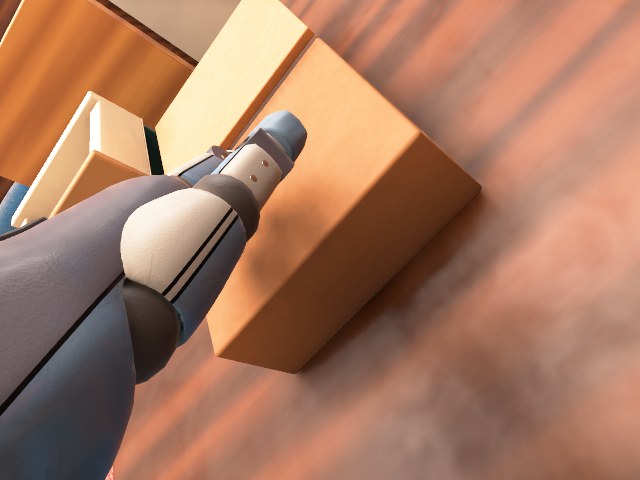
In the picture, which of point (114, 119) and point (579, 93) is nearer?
point (579, 93)

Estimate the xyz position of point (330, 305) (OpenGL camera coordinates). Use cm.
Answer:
(0.5, -3.0, -21.3)

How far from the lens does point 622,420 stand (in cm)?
13.8

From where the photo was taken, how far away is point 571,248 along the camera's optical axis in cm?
16.6

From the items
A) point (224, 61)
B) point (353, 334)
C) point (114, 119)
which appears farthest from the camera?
point (114, 119)

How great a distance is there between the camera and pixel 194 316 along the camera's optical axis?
86 millimetres

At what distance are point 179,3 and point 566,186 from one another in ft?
7.658

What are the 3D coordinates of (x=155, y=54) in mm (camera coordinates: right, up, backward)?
(-158, 179, -452)

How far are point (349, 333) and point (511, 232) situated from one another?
0.087 metres

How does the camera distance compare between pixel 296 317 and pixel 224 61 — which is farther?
pixel 224 61

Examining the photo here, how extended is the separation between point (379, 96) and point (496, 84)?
0.063 metres

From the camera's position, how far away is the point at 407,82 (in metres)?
0.259

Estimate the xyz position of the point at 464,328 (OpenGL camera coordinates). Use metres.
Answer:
(0.057, -0.035, -0.184)

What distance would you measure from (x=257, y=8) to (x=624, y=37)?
8.19 inches

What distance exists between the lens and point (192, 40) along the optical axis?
224.4cm

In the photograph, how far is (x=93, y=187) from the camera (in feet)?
1.031

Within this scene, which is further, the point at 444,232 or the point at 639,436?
the point at 444,232

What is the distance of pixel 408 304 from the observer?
0.207 meters

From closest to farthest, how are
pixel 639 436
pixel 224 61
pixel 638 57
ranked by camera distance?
1. pixel 639 436
2. pixel 638 57
3. pixel 224 61

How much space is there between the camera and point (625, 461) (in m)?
0.135

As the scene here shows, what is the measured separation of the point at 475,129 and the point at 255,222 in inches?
5.66

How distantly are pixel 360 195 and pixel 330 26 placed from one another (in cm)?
21.3

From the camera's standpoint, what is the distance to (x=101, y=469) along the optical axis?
0.066m
